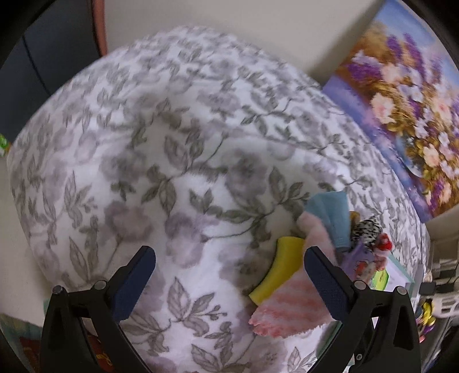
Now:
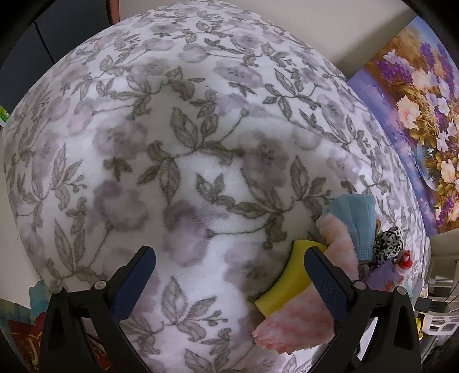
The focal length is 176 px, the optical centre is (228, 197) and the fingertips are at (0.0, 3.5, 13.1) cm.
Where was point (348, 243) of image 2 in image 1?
[324, 234]
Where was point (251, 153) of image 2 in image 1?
[233, 168]
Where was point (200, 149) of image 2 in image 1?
[191, 170]
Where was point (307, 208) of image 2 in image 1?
[287, 210]
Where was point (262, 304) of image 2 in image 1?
[254, 295]
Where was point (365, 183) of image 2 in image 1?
[344, 182]
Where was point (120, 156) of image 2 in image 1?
[125, 180]
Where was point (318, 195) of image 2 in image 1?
[297, 197]
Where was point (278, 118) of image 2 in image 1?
[255, 135]
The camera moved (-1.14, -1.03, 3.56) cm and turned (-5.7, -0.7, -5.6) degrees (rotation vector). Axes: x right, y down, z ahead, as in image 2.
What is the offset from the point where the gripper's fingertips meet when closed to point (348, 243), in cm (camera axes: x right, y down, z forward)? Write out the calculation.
Same point in image 1: (324, 234)
Lens distortion: too large to triangulate
Estimated depth ≈ 12.1 cm
Right of the camera ≈ 10.2 cm
Down from the camera ≈ 4.0 cm
Offset = (right, down, depth) − fingertips = (10.2, 4.0, 12.1) − (0.0, 3.5, 13.1) = (10.2, 0.5, -1.0) cm
Between the fingers? no
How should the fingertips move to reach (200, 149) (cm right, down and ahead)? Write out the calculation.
Same point in image 1: (191, 170)
Lens distortion: small
Corrected for the turn = (191, 170) rotated by (5.7, 0.7, 5.6) degrees = (196, 148)
Shift in x = 196 − 200 = -4 px, too small to triangulate
Estimated depth ≈ 17.7 cm
Right of the camera = (x − centre x) × depth ÷ focal length = (200 − 228) × 17.7 ÷ 176 = -2.8 cm
Down from the camera = (y − centre y) × depth ÷ focal length = (149 − 197) × 17.7 ÷ 176 = -4.8 cm
Offset = (right, down, depth) − fingertips = (-2.8, -4.8, 17.7) − (0.0, 3.5, 13.1) = (-2.8, -8.3, 4.6) cm
Between the fingers? no
